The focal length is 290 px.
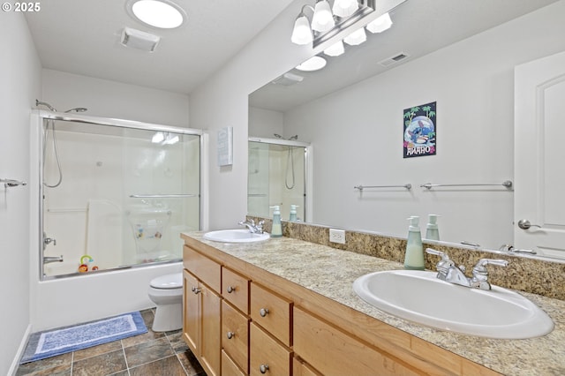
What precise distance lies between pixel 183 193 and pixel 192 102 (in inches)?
46.6

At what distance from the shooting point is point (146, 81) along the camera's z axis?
10.8 ft

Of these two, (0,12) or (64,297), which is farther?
(64,297)

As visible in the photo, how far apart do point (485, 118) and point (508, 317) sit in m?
0.65

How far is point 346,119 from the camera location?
161 centimetres

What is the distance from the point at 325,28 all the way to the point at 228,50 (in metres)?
1.23

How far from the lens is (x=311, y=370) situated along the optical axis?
35.1 inches

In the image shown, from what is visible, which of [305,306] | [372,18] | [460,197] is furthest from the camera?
[372,18]

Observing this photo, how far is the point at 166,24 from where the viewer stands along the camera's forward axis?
2.18 meters

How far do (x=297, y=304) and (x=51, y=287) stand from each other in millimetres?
2436

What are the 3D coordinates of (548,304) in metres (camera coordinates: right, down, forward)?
(0.73, 0.32, 0.80)

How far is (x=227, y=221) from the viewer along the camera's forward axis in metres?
2.73

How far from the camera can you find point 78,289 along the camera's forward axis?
8.17 ft

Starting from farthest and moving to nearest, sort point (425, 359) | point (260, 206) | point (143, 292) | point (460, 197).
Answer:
point (143, 292)
point (260, 206)
point (460, 197)
point (425, 359)

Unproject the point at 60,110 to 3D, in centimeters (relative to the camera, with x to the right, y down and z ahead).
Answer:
(-227, -79, 299)

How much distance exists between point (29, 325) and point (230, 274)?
6.56 feet

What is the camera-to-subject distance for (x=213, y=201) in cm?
306

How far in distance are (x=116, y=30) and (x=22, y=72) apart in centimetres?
71

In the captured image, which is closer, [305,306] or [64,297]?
[305,306]

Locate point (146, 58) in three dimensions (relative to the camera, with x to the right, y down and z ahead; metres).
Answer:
(-1.28, -1.21, 2.74)

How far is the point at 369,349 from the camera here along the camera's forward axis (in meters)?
0.72

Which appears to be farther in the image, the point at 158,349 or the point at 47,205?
the point at 47,205

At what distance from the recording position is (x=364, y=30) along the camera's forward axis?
1.50m
